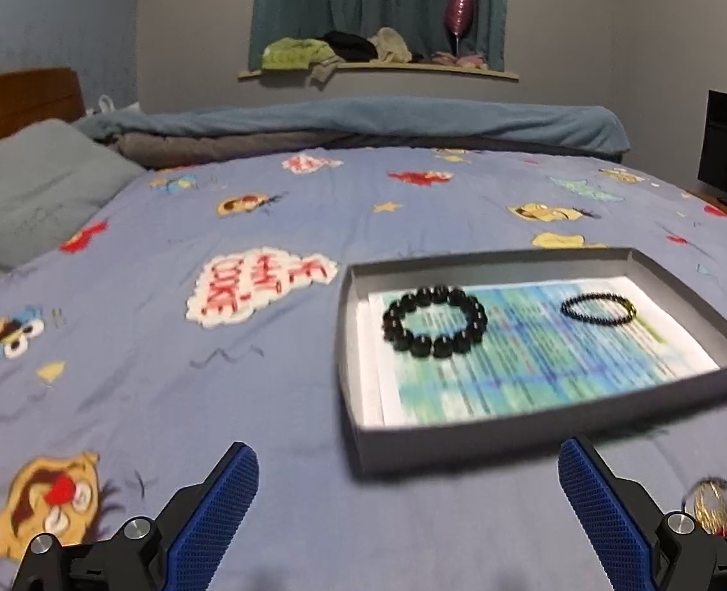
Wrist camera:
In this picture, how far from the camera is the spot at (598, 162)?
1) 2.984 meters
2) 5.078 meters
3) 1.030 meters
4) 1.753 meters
3)
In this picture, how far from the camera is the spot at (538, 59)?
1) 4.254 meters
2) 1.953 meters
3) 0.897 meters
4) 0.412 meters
2)
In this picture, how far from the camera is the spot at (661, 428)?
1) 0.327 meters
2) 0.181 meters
2)
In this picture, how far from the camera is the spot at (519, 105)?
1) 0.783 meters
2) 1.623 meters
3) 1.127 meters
3)
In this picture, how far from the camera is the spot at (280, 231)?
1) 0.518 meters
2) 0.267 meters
1)
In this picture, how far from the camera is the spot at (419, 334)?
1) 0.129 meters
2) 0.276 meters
2)
